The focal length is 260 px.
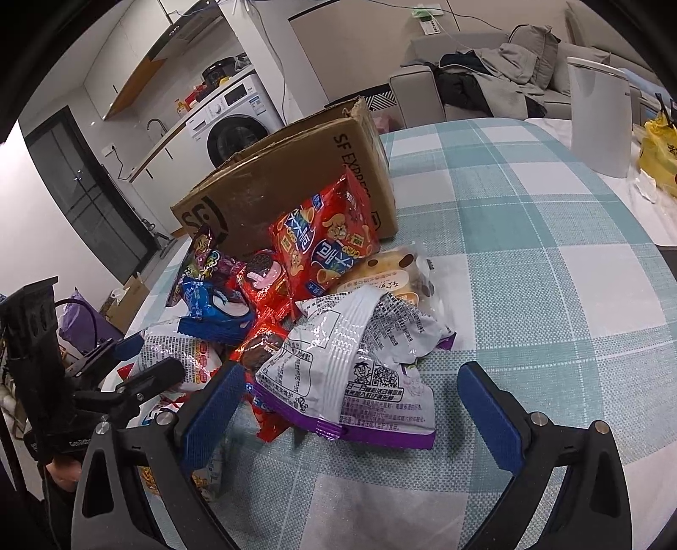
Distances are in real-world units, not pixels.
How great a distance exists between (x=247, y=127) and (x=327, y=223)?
1.84m

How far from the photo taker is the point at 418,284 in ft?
0.58

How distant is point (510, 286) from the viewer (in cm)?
17.1

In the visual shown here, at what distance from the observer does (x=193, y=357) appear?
18.6 centimetres

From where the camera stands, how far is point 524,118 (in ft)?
2.64

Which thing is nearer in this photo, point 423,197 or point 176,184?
point 423,197

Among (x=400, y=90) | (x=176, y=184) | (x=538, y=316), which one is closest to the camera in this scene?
(x=538, y=316)

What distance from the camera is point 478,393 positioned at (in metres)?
0.09

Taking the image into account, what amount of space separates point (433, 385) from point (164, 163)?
2783 mm

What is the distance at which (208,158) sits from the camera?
1.72 m

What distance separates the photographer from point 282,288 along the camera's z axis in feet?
0.75

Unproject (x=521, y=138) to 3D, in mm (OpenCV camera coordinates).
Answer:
(288, -261, 311)

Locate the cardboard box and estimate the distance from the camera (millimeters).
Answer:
(275,182), 203 millimeters

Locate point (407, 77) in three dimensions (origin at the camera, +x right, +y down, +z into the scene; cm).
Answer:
(28.1, -107.3, 93.9)

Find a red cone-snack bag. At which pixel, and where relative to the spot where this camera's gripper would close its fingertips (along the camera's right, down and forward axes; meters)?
[326, 246], offset (-0.018, -0.069, 0.048)

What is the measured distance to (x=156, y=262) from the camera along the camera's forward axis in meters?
2.44

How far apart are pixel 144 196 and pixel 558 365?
3.41 meters

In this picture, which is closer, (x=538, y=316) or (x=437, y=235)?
(x=538, y=316)

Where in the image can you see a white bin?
(597, 119)

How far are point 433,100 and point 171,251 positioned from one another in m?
2.90
